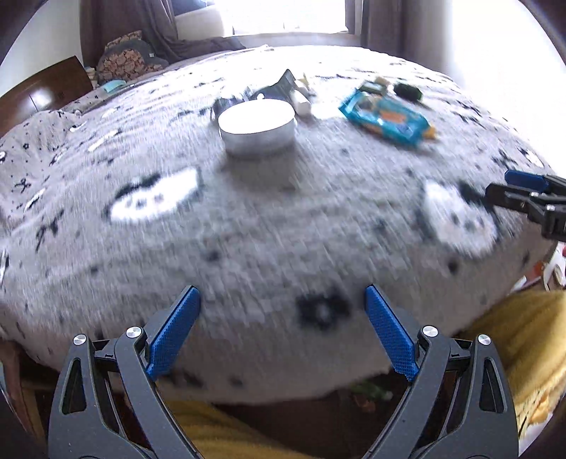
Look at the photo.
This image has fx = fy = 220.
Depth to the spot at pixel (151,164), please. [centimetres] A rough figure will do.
I'd estimate 20 cm.
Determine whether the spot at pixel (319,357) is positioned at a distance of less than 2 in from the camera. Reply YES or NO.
NO
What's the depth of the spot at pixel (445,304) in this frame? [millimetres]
Maybe 116 mm.
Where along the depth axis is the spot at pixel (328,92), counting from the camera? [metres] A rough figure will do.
Roughly 0.32 m from the viewpoint.
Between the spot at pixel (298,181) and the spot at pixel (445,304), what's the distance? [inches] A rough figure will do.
Just about 6 in.
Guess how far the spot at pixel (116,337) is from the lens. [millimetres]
103 mm from the camera.
